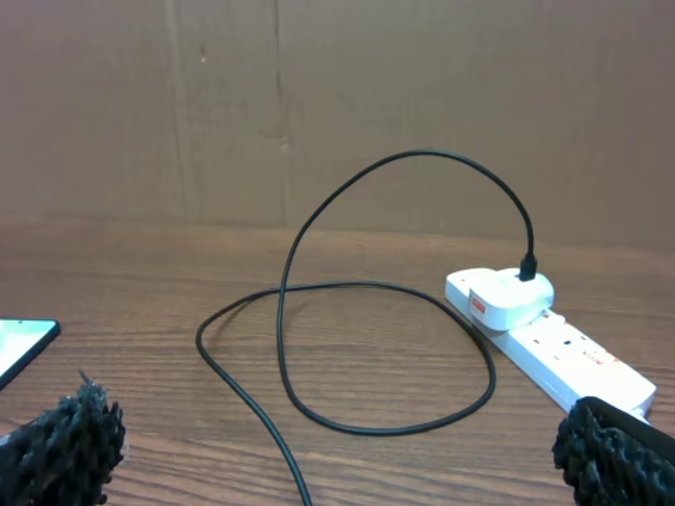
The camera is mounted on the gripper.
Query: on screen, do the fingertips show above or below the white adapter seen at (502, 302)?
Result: Below
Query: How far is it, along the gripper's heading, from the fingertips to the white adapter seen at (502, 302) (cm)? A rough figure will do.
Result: 25 centimetres
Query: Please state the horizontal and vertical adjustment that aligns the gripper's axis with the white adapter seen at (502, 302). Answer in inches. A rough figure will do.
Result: Right 5 inches and down 5 inches
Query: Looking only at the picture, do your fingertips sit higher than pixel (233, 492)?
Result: Yes
